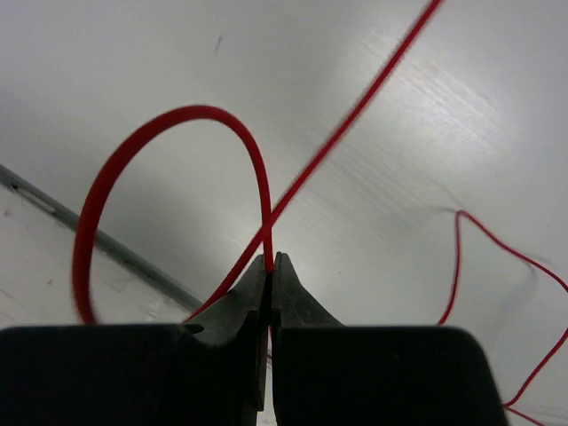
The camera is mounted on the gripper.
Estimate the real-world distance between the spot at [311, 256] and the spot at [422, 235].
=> 9.8 centimetres.
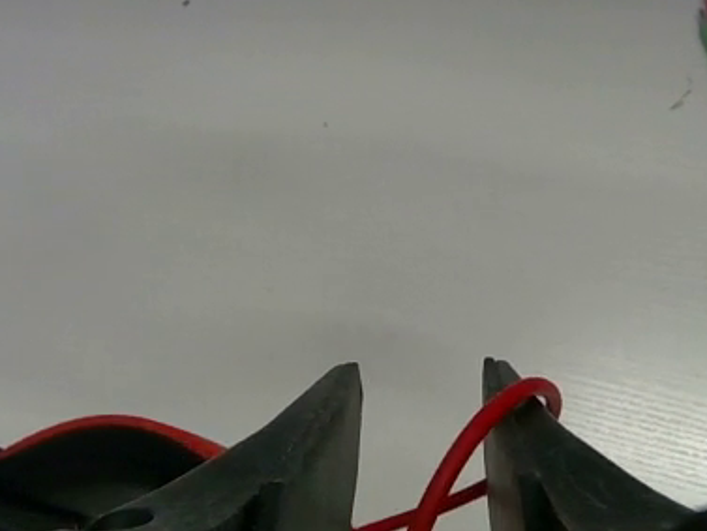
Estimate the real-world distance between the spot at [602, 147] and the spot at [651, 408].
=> 15.5 centimetres.
